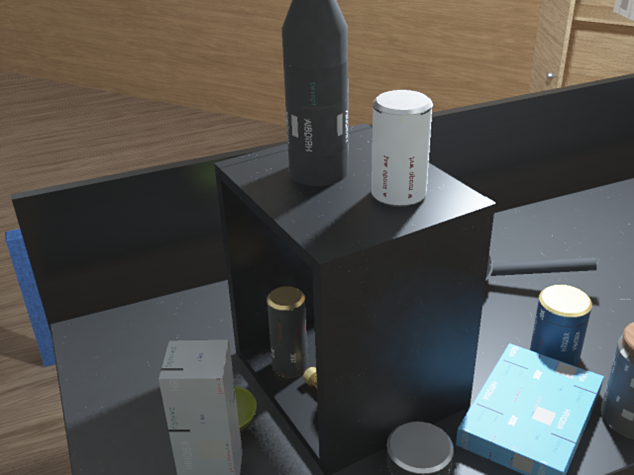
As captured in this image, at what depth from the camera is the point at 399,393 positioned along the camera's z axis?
0.926 meters

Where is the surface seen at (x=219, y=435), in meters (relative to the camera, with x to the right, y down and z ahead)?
(-0.116, 0.236, 0.855)

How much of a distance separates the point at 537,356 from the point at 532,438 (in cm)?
16.2

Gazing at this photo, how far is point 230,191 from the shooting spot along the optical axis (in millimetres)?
968

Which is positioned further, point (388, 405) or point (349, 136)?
point (349, 136)

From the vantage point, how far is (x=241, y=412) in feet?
3.352

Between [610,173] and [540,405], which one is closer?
[540,405]

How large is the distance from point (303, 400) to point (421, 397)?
0.172 m

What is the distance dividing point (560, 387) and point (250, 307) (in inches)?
18.06

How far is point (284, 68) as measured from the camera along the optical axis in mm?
840

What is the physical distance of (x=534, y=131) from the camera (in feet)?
5.038

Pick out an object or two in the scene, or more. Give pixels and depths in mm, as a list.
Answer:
- can (561, 324): 1034 mm

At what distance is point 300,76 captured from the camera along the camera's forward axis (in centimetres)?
82.3

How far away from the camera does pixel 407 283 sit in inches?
32.83

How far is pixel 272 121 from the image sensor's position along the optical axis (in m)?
3.794

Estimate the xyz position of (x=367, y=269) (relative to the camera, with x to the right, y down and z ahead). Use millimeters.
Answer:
(55, 35, 789)

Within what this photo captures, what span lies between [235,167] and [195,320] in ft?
1.191

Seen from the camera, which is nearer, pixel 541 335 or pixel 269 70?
pixel 541 335
